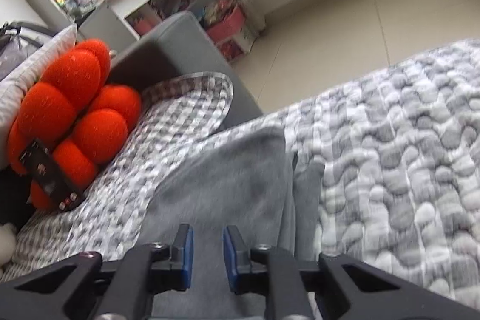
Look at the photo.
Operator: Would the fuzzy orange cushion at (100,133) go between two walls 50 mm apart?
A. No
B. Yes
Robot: A
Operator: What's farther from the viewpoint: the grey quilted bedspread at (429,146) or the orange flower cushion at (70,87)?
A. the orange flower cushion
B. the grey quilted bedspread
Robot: A
